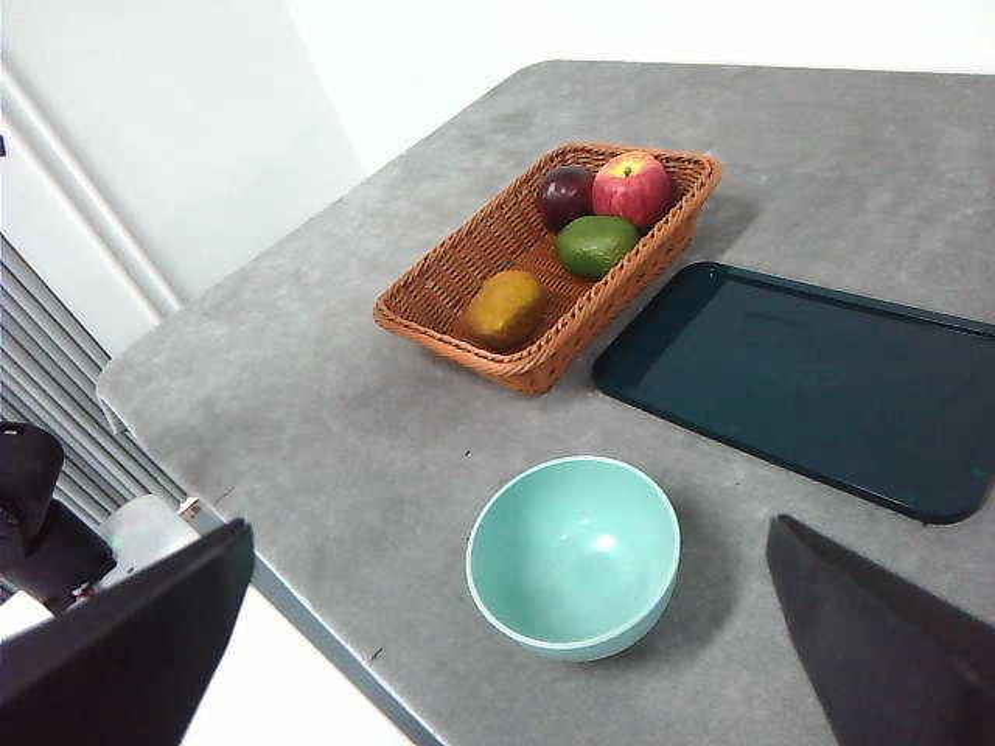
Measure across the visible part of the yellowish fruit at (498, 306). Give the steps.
Real span ≈ 5.4 cm
Edges: (479, 292), (531, 332)
Span in pixels = √((531 - 479)² + (332 - 292)²) = 66 px
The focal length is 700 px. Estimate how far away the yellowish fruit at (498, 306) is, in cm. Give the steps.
Depth = focal length · real span / span in pixels = 700 · 5.4 / 66 = 57.3 cm
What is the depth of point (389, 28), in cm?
124.4
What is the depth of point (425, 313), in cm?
63.3
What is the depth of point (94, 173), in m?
1.287
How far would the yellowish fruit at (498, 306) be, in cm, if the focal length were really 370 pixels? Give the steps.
Depth = focal length · real span / span in pixels = 370 · 5.4 / 66 = 30.3 cm
